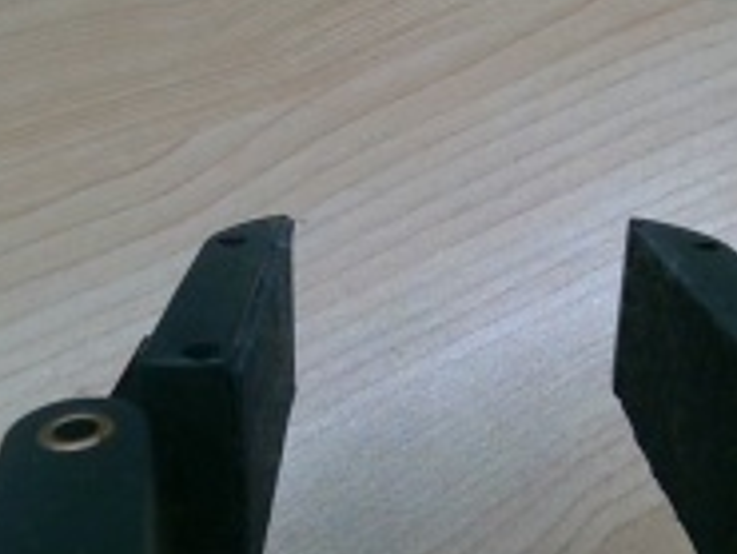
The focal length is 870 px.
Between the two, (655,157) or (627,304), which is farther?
(655,157)

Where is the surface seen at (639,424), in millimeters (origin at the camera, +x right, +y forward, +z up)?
(33, 106, -18)

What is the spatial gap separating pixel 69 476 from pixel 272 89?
15.7 centimetres

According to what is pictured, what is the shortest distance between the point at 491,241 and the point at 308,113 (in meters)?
0.055

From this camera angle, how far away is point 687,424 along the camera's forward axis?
0.291 feet

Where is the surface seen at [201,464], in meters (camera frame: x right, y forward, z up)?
(-0.015, 0.078, -0.017)

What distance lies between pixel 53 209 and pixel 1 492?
0.454ft

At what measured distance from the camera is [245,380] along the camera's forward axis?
7.8cm

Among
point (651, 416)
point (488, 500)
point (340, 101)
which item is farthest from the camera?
point (340, 101)

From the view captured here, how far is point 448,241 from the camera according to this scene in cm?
18.4

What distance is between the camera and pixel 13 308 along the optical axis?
0.177 metres

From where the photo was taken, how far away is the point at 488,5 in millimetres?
225

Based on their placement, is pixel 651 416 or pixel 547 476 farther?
pixel 547 476

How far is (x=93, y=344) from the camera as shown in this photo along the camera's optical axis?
6.79 inches

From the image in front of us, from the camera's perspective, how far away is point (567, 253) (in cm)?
18.2

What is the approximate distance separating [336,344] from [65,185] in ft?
0.245

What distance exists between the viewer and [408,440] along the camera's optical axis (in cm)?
16.0

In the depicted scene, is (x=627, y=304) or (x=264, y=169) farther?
(x=264, y=169)

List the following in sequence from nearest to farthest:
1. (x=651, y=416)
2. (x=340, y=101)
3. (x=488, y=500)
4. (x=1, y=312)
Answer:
(x=651, y=416) < (x=488, y=500) < (x=1, y=312) < (x=340, y=101)

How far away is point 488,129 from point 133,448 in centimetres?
14.9

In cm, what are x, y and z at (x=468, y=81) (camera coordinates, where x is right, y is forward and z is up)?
(2.5, 21.0, 4.8)

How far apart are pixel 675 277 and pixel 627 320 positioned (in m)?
0.021

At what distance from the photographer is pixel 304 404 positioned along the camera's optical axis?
16.4cm
